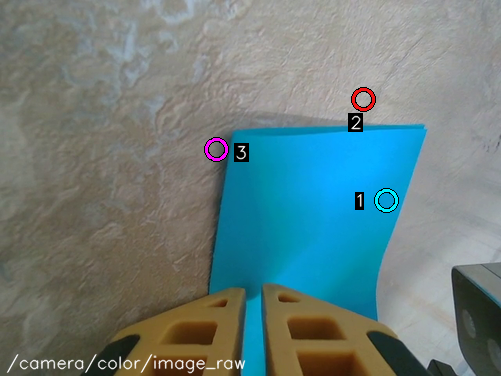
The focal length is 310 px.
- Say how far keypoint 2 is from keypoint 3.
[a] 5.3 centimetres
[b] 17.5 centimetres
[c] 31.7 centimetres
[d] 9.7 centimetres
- [a]
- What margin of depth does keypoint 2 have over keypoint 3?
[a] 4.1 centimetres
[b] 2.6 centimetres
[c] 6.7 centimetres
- [b]
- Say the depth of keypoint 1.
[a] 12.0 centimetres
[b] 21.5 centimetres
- [a]
